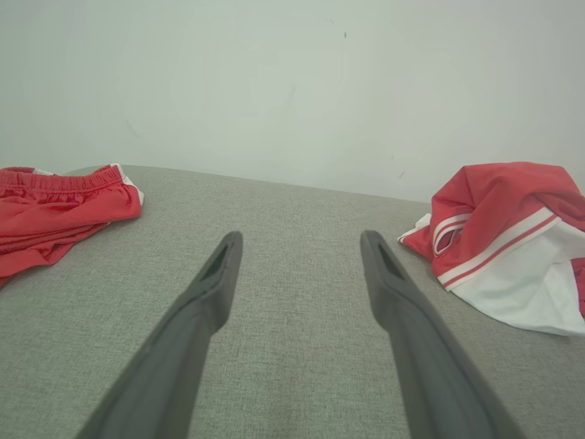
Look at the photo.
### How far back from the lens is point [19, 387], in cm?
17.1

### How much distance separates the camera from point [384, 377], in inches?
8.0

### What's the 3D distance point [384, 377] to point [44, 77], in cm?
78.7

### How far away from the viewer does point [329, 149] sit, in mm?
646

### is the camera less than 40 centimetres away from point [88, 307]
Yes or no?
Yes

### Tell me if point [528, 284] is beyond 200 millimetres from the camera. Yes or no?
Yes

